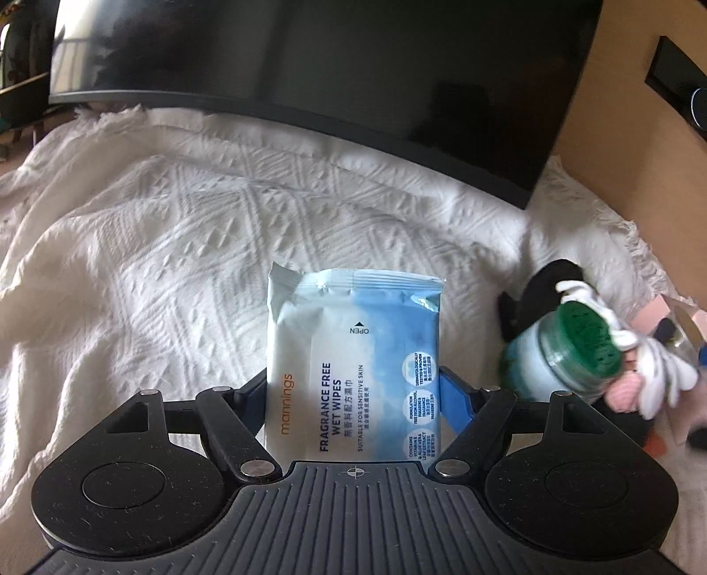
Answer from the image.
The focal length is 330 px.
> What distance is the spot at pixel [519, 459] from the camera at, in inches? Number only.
2.4
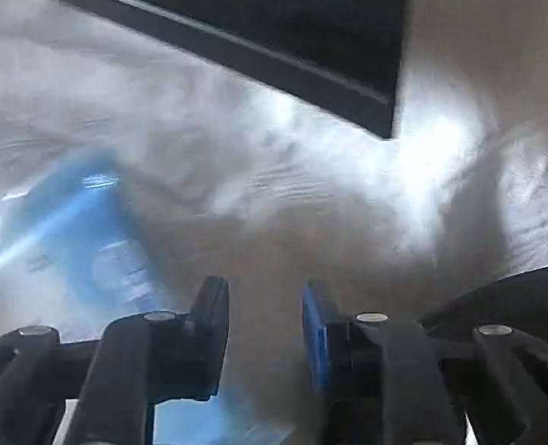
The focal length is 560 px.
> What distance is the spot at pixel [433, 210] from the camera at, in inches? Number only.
8.0
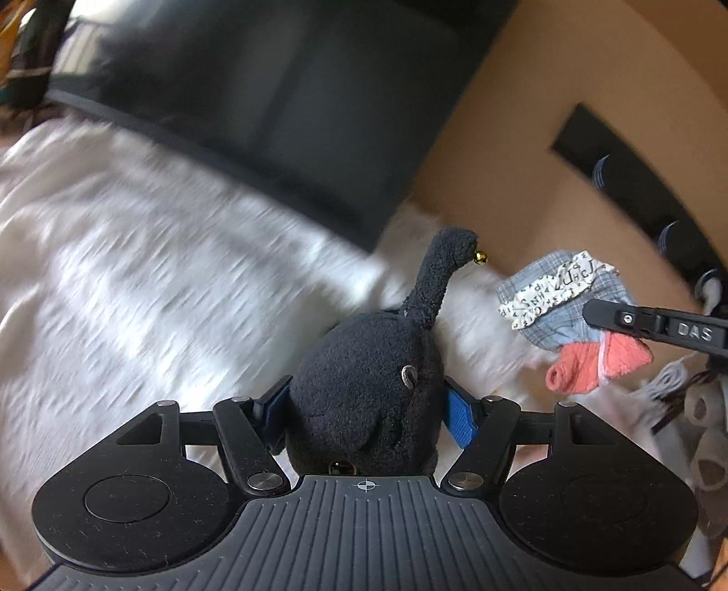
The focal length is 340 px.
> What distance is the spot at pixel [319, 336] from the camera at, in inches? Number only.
13.4
